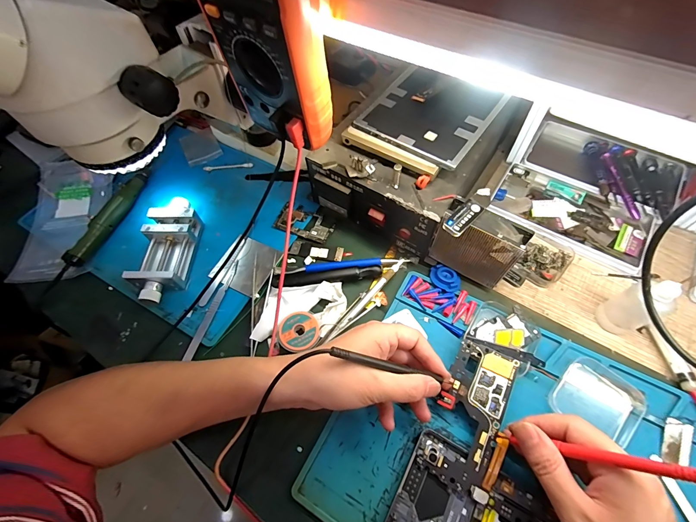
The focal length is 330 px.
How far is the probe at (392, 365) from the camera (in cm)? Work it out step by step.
Opposite edges: (328, 350), (443, 381)
Physical span ≈ 10.2 cm
Span in the image = √((443 − 328)² + (381 − 350)²) = 119 px
Depth = focal length × physical span / span in the image = 330 × 10.2 / 119 = 28.3 cm
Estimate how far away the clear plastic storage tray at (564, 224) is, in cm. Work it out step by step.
Opposite edges: (499, 180), (646, 244)
Physical span ≈ 20.1 cm
Span in the image = √((646 − 499)² + (244 − 180)²) = 160 px
Depth = focal length × physical span / span in the image = 330 × 20.1 / 160 = 41.5 cm
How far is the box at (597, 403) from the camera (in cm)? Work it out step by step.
Opposite edges: (560, 378), (640, 421)
Physical span ≈ 8.4 cm
Span in the image = √((640 − 560)² + (421 − 378)²) = 91 px
Depth = focal length × physical span / span in the image = 330 × 8.4 / 91 = 30.5 cm
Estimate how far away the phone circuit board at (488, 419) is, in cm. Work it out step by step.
Opposite edges: (498, 352), (452, 485)
Physical span ≈ 12.7 cm
Span in the image = √((498 − 452)² + (485 − 352)²) = 141 px
Depth = focal length × physical span / span in the image = 330 × 12.7 / 141 = 29.7 cm
